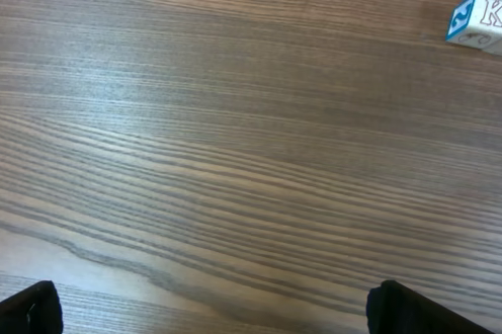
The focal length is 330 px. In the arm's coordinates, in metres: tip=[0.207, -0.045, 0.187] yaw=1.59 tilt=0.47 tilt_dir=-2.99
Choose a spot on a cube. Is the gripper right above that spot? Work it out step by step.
Cube: at (483, 16)
Going straight down, the gripper lands at: (233, 223)
Offset right in the image ≈ 0.191 m
Offset up in the image ≈ 0.164 m
Image right, in the arm's axes = (cos(yaw), sin(yaw)) = (cos(1.59), sin(1.59)) = (-0.019, 1.000)
Image up, in the arm's axes = (-sin(yaw), cos(yaw)) = (-1.000, -0.019)
Move = offset right × image right + offset up × image up = 0.191 × (-0.019, 1.000) + 0.164 × (-1.000, -0.019) = (-0.168, 0.188) m
Target = tip + move = (0.207, -0.045) + (-0.168, 0.188) = (0.039, 0.143) m
Distance to move = √((-0.168)² + 0.188²) = 0.252 m
Lined up (within 0.02 m)? 0.252 ≥ 0.02, so no
